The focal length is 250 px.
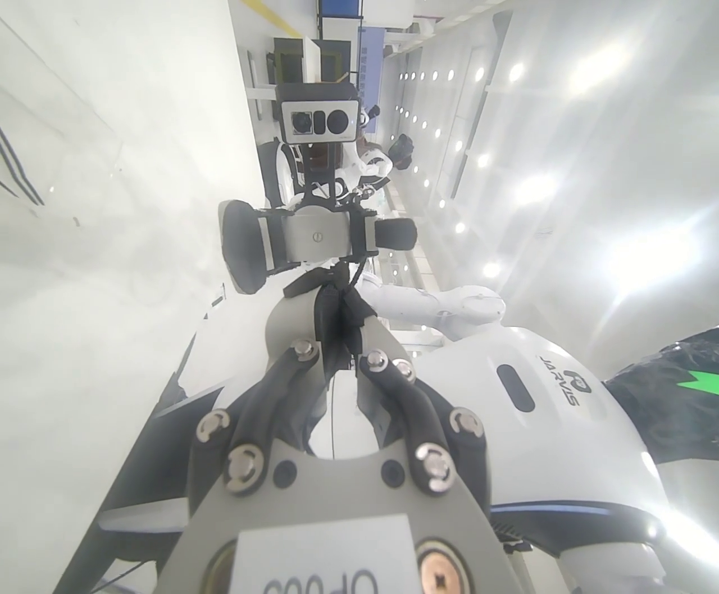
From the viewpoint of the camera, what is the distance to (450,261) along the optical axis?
5.582 meters

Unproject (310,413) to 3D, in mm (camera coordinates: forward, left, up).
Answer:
(90, 13, -43)

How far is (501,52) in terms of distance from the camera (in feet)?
14.400

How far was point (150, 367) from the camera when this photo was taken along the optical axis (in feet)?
0.991

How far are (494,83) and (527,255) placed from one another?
10.539 ft

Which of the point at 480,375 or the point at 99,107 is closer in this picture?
the point at 99,107

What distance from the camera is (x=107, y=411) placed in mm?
248

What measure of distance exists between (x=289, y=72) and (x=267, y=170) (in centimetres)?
129.6

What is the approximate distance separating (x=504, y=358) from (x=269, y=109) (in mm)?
3127

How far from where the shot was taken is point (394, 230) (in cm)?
19.7

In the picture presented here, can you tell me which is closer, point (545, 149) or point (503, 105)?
point (545, 149)

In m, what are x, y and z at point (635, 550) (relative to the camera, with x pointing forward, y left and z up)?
(0.280, -0.324, -0.286)

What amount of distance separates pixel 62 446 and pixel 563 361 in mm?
576

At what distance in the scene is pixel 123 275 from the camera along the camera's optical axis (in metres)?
0.264

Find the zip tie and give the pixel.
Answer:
(355,274)

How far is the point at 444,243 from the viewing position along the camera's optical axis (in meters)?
5.768

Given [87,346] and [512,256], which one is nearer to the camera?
[87,346]

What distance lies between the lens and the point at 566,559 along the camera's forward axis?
307 mm
